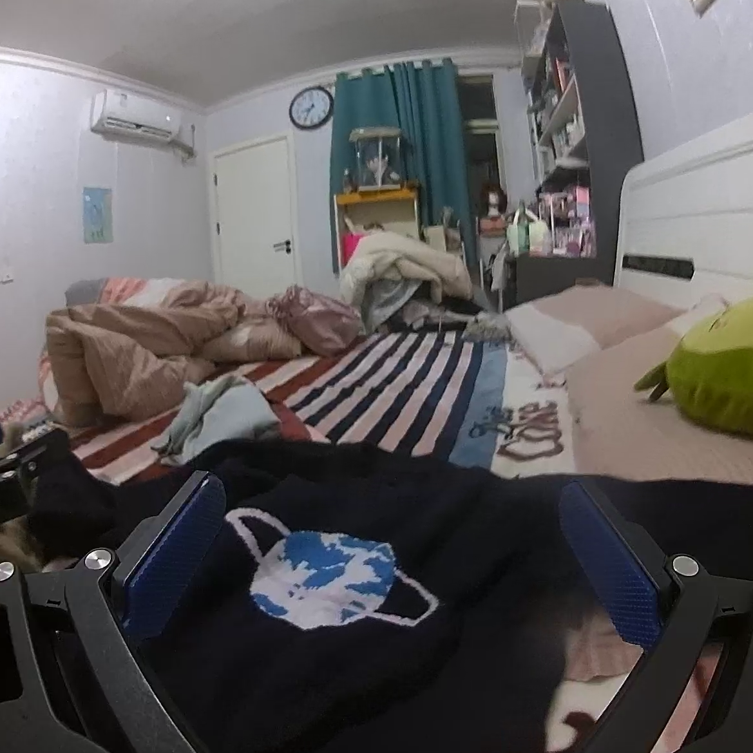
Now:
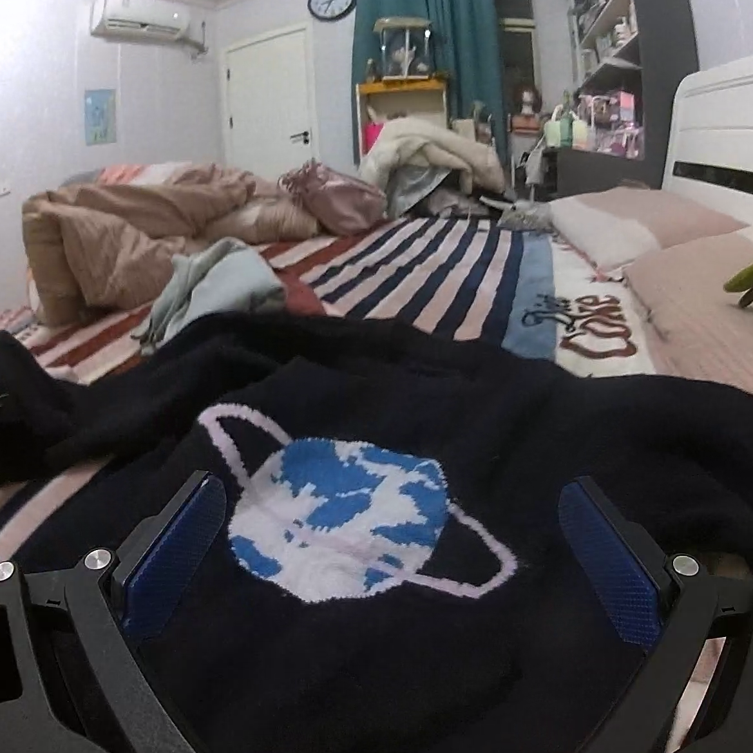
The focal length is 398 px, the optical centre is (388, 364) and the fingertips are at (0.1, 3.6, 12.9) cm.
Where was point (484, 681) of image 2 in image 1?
[415, 672]
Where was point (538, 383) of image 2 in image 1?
[471, 485]
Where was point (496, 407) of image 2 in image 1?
[435, 506]
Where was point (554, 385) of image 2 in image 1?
[484, 486]
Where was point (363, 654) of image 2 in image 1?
[340, 657]
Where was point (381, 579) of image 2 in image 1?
[351, 615]
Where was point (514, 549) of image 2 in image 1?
[440, 597]
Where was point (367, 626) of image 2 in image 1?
[343, 641]
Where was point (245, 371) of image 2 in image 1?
[252, 483]
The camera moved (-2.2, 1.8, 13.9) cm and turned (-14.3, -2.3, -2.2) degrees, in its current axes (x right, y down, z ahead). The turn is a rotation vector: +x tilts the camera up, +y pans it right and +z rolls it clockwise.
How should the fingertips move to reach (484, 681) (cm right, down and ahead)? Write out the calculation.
Same point in image 1: (415, 672)
Lens distortion: too large to triangulate
Depth ≈ 13.5 cm
Right of the camera ≈ 4.4 cm
Down from the camera ≈ 14.6 cm
Offset = (right, down, depth) − fingertips = (4.4, 14.6, 13.5) − (0.1, 3.6, 12.9) = (4.3, 11.0, 0.6) cm
Is that point where the fingertips would close? no
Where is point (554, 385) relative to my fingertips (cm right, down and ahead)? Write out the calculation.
Same point in image 1: (484, 486)
Lens distortion: too large to triangulate
Depth ≈ 33.5 cm
Right of the camera ≈ 15.0 cm
Down from the camera ≈ 1.9 cm
Offset = (right, down, depth) − fingertips = (15.0, 1.9, 33.5) − (0.1, 3.6, 12.9) = (14.9, -1.7, 20.6) cm
Is that point where the fingertips would close? no
